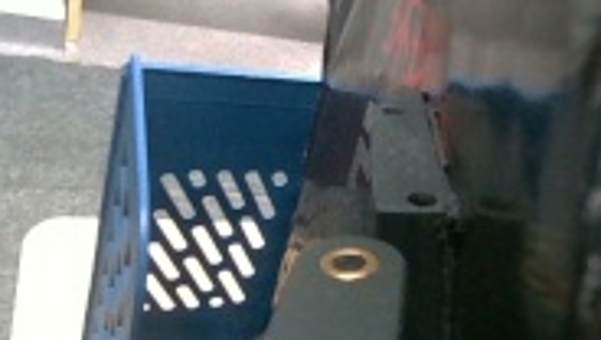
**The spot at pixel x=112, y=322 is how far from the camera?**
about 22.8 cm

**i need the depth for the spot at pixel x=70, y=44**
about 164.6 cm

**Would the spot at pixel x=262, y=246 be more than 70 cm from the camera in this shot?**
no

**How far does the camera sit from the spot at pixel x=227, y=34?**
about 184.9 cm

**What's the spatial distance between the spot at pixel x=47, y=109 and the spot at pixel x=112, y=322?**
about 134.6 cm

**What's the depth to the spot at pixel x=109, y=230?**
about 25.2 cm

